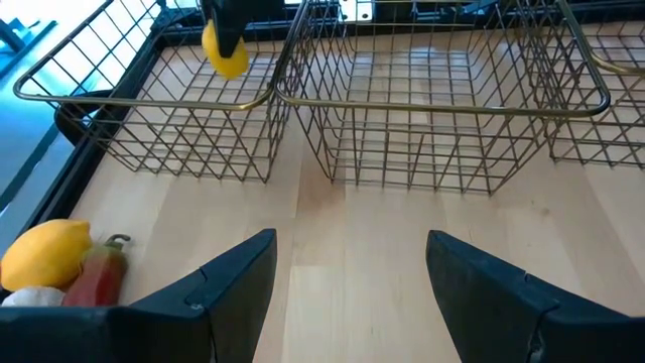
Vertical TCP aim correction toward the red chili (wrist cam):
Down.
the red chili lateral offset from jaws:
Left: 19.2 cm.
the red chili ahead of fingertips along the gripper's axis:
11.3 cm.
